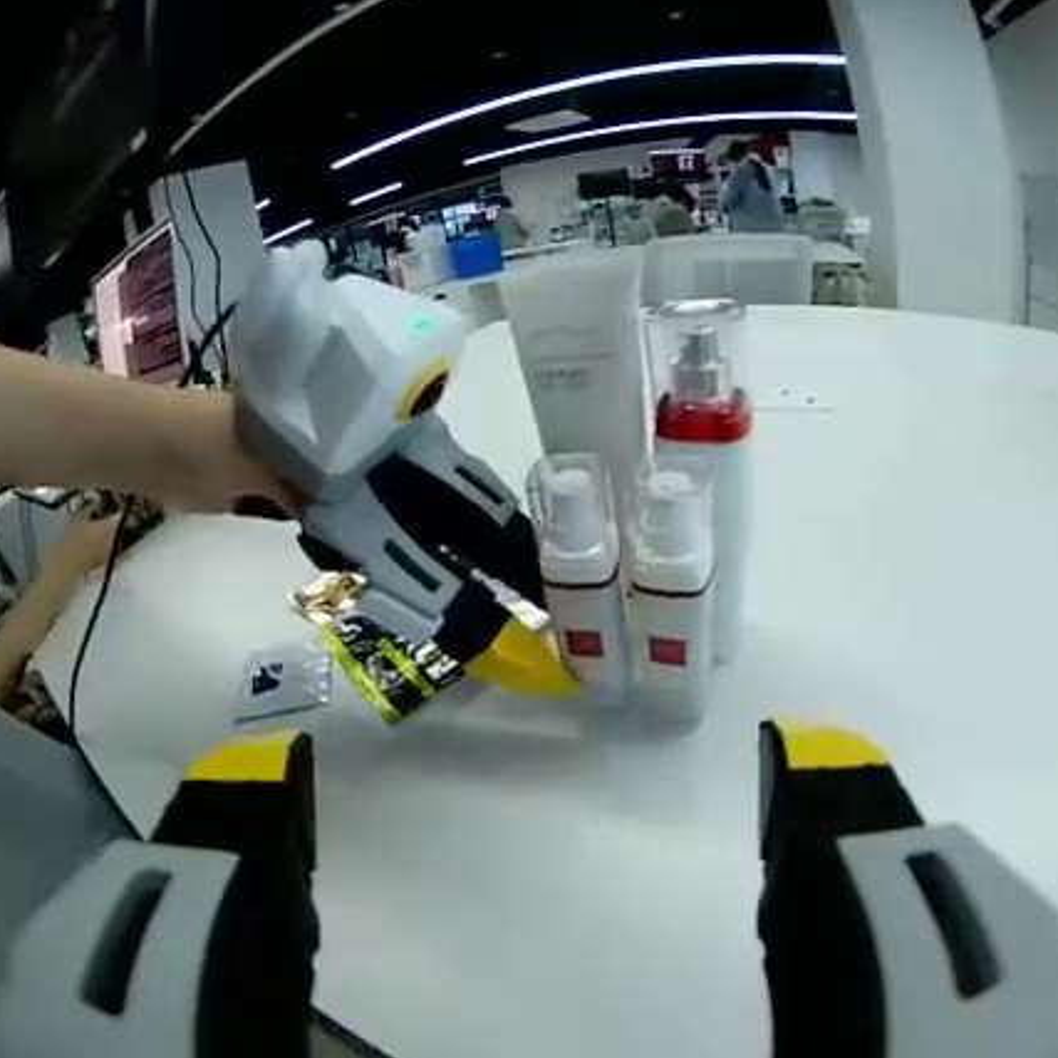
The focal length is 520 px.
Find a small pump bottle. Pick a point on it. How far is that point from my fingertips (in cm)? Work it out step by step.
Where the fingertips would meet: pixel (577, 714), depth ≈ 12.8 cm
Small pump bottle: pixel (571, 489), depth ≈ 17.7 cm
Ahead = object depth - fingertip depth = 17.7 - 12.8 = 4.9 cm
Right of the fingertips ≈ 0.1 cm
Down from the fingertips ≈ -6.0 cm
Total distance = √(ahead² + right² + down²) = √(4.9² + 0.1² + (-6.0)²) = 7.7 cm
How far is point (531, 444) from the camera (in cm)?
52.6
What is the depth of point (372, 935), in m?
0.144
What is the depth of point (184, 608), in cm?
37.3
